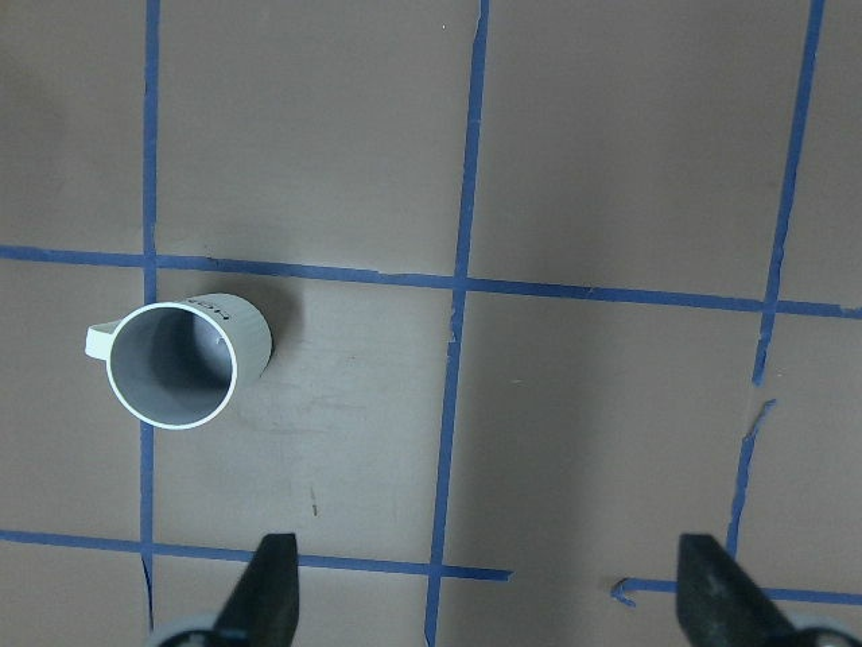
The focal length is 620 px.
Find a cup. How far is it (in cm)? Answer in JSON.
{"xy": [178, 357], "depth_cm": 47.9}
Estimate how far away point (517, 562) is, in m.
0.52
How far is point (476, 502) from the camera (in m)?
0.51
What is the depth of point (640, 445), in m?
0.50
